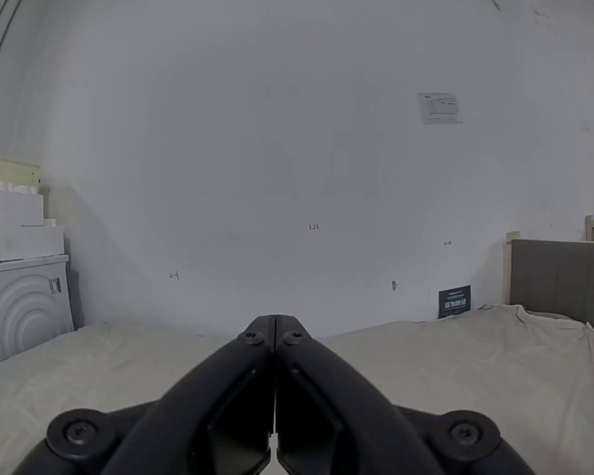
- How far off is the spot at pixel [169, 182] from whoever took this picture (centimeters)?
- 118.0 cm
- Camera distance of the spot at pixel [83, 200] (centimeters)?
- 119.5 cm
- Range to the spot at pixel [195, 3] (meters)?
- 1.130 m
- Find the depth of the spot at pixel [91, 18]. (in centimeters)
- 113.7 cm
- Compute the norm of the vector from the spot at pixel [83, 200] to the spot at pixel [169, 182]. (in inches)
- 22.1 in
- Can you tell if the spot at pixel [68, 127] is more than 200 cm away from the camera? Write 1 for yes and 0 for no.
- 0
